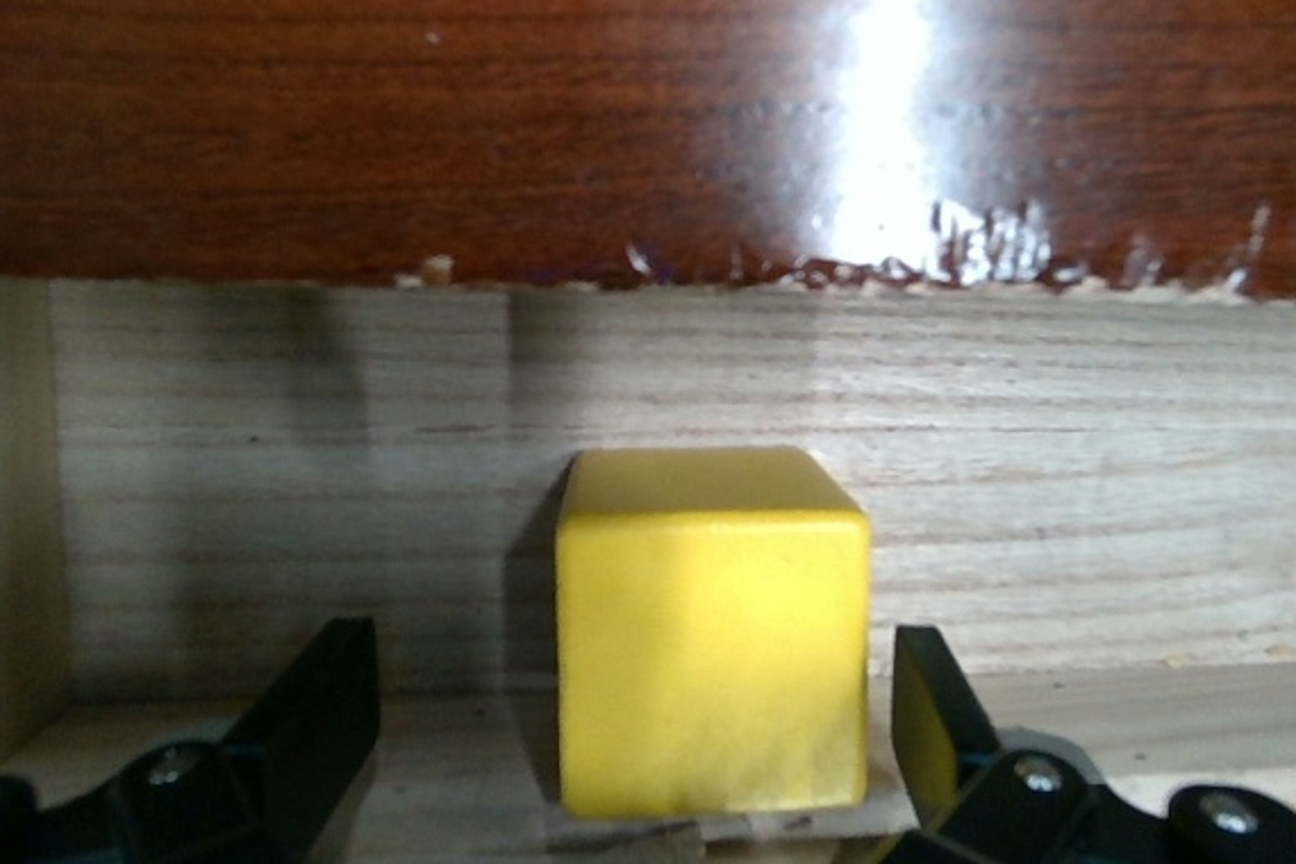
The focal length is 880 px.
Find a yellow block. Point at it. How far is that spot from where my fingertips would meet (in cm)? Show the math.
Where the fingertips would meet: at (643, 646), depth ≈ 16.4 cm
Yellow block: at (712, 562), depth ≈ 13.7 cm
Forward = object depth − fingertip depth = 13.7 − 16.4 = -2.7 cm
Right of the fingertips ≈ 1.3 cm
Down from the fingertips ≈ -2.3 cm
Distance = √(forward² + right² + down²) = √((-2.7)² + 1.3² + (-2.3)²) = 3.8 cm
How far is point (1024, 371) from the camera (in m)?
0.19
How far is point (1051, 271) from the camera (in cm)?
9.7
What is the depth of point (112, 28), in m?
0.09
